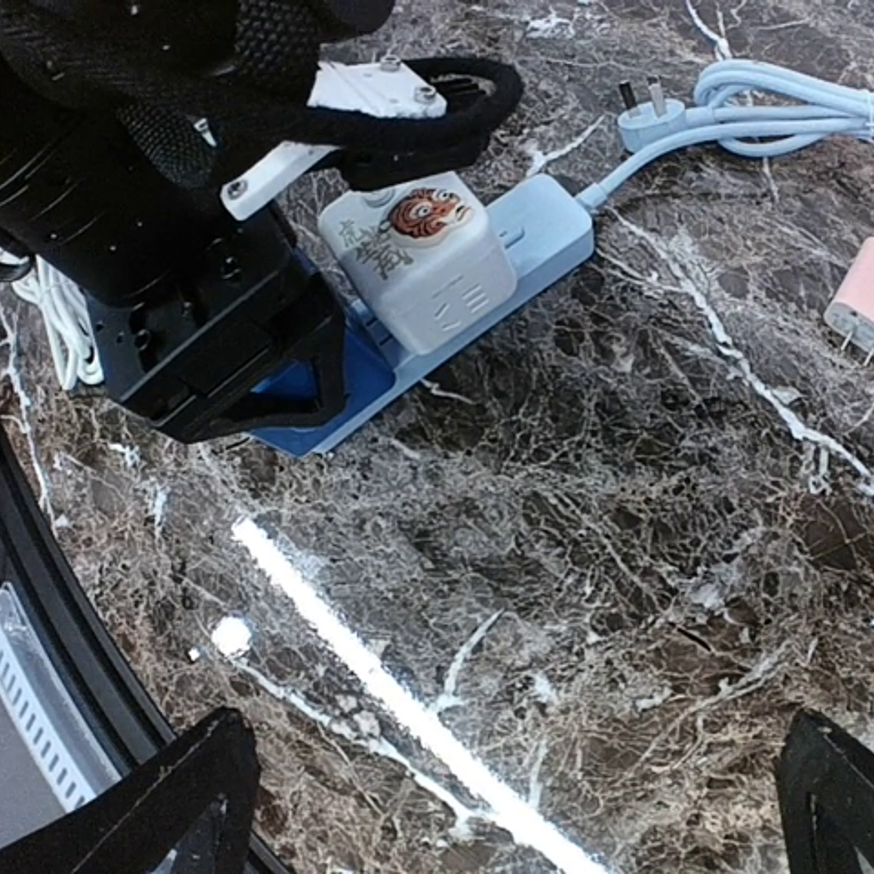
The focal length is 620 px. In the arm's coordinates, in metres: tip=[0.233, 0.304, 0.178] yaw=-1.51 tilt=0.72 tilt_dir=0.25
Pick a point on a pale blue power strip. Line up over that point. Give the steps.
Pale blue power strip: pixel (541, 223)
Spot straight below the gripper: (588, 657)
Error right in the picture: about -0.012 m
Error up in the picture: about 0.192 m
Picture right, in the arm's axes = (cos(yaw), sin(yaw)) = (cos(-1.51), sin(-1.51)) = (0.061, -0.998)
Picture up, in the arm's axes = (-sin(yaw), cos(yaw)) = (0.998, 0.061)
Move = error right * picture right + error up * picture up = -0.012 * (0.061, -0.998) + 0.192 * (0.998, 0.061) = (0.191, 0.024) m
New position = tip + move = (0.233, 0.304) + (0.191, 0.024) = (0.424, 0.328) m
Length of the move = sqrt(0.191^2 + 0.024^2) = 0.193 m
Lined up already (within 0.02 m)? 0.193 >= 0.02, so no
